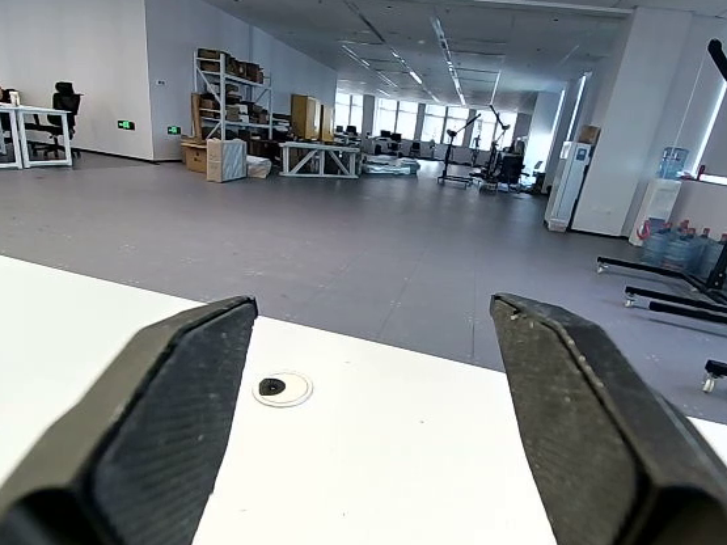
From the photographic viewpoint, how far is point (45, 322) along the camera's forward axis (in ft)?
1.47

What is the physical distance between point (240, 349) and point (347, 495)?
246 mm

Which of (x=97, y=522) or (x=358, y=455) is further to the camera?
(x=358, y=455)

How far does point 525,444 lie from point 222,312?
0.07m

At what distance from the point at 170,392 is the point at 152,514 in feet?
0.07

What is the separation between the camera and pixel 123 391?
6.1 centimetres

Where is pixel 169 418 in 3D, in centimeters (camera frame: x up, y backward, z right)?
(-2.4, -6.5, -3.2)

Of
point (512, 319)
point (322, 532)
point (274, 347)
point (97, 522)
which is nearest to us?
point (97, 522)

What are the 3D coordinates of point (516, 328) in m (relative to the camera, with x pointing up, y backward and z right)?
(-0.012, -0.084, 0.033)

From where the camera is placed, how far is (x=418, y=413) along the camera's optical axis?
15.15 inches

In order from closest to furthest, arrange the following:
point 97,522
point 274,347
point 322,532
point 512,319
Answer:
point 97,522
point 512,319
point 322,532
point 274,347

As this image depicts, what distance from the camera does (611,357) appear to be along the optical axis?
0.215 ft

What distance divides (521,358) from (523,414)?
1.2 cm

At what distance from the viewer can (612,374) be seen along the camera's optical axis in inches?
2.47

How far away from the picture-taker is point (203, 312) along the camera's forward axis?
8.3 cm

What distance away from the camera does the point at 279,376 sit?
1.350 feet

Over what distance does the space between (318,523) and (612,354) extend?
266mm

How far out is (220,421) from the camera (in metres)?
0.08

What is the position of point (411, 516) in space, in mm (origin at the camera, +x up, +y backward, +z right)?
(-176, -281, 35)

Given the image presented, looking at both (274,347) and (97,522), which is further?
(274,347)

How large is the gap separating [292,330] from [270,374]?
0.09 meters

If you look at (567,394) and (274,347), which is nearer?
(567,394)

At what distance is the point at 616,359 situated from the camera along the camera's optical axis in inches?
2.57
